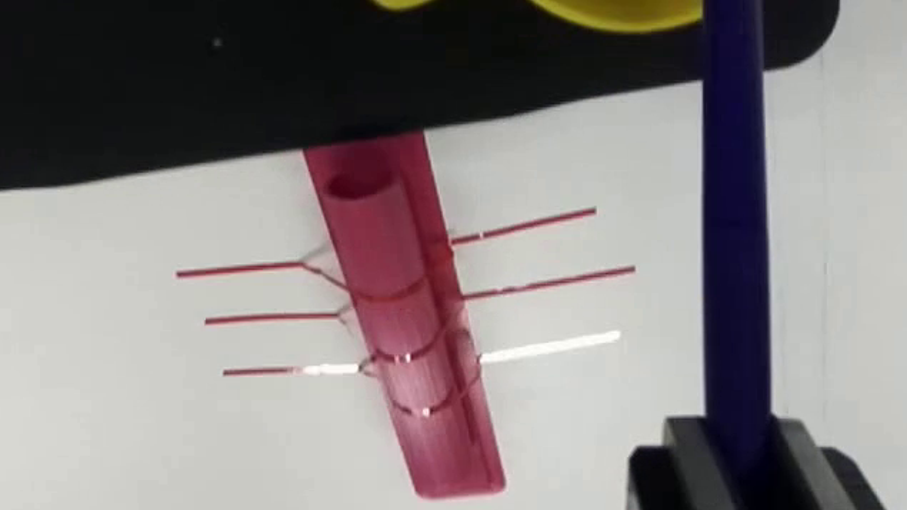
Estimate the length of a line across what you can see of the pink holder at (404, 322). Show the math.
Real size ≈ 4.4 cm
Opposite edges: (360, 332), (464, 304)
Size in the image = sqrt((464 - 360)^2 + (332 - 304)^2) = 108 px
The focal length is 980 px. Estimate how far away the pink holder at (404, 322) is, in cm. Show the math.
Distance = focal length * real size / size in the image = 980 * 4.4 / 108 = 39.9 cm
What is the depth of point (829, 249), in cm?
38.2
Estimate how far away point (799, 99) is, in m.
0.339
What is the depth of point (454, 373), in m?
0.403
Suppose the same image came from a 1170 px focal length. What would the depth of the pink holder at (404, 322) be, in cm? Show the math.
Distance = focal length * real size / size in the image = 1170 * 4.4 / 108 = 47.7 cm
